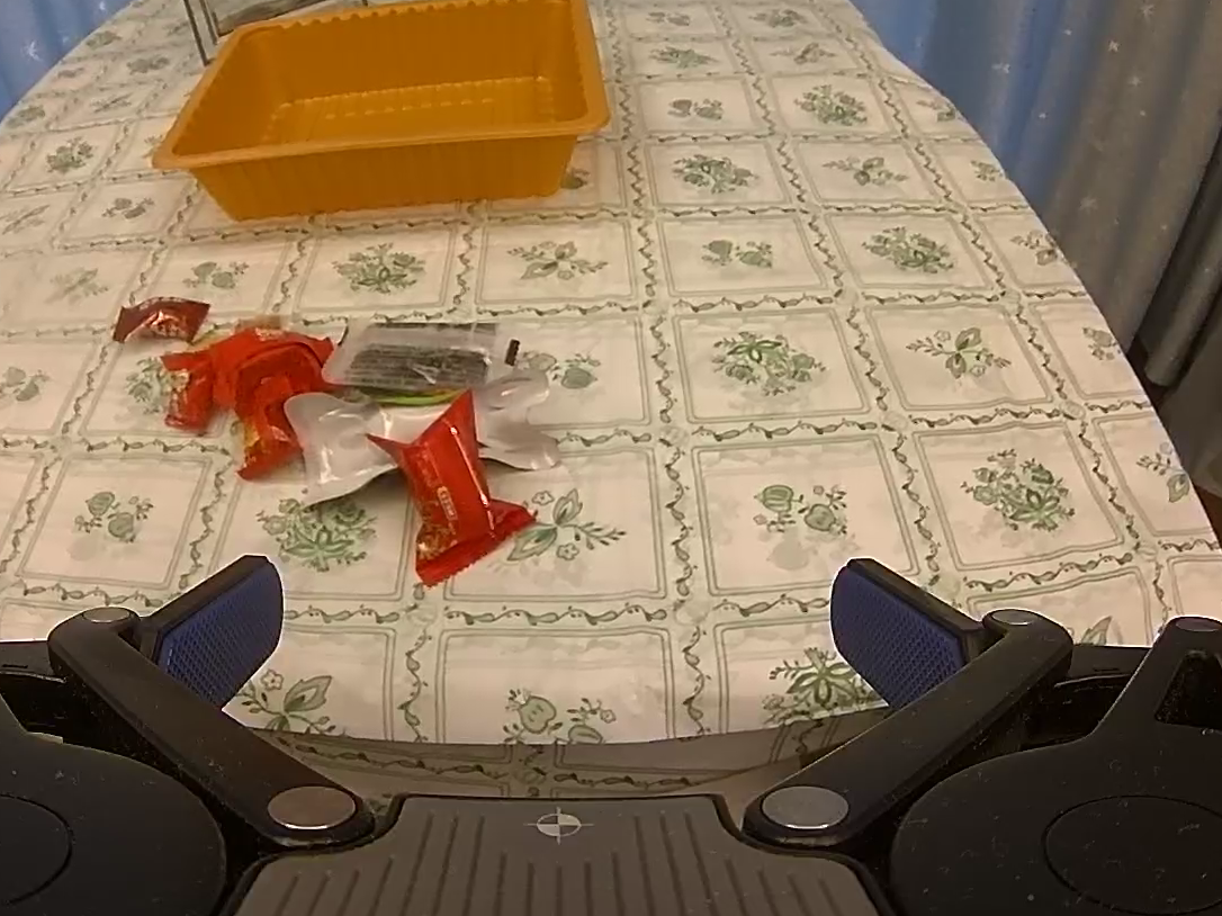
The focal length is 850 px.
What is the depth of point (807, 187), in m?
0.510
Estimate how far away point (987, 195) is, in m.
0.497
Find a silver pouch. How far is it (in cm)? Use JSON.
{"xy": [357, 440], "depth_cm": 35.5}
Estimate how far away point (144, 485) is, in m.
0.359
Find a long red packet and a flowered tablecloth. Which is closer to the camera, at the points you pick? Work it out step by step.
Long red packet: at (452, 485), depth ~ 31.7 cm
Flowered tablecloth: at (841, 260), depth ~ 45.1 cm
Comparison: 31.7 < 45.1
Closer: long red packet
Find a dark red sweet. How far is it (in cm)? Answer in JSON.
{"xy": [160, 321], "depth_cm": 42.5}
